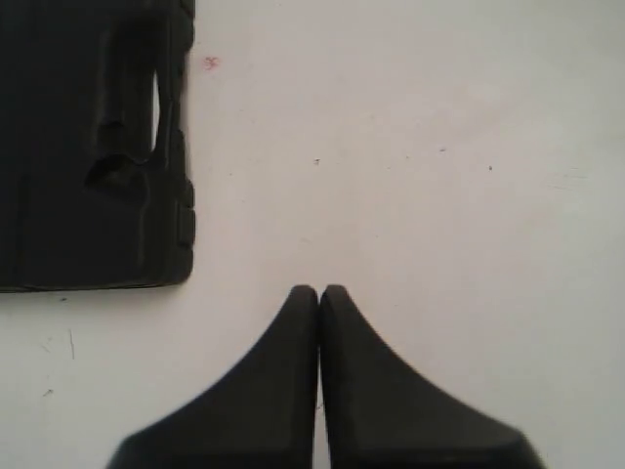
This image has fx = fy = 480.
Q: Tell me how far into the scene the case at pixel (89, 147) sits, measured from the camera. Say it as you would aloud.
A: Thirty-five centimetres.
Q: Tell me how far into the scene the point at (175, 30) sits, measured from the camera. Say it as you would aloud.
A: Thirty-seven centimetres.
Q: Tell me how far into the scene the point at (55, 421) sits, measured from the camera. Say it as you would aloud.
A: Thirty-eight centimetres.
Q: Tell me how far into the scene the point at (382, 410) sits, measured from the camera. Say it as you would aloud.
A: Six centimetres.
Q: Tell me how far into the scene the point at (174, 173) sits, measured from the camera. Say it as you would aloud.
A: Thirty-five centimetres.
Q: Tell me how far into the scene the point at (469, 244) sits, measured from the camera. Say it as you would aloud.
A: Thirty centimetres.
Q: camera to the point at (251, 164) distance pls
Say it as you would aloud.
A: Thirty-six centimetres.
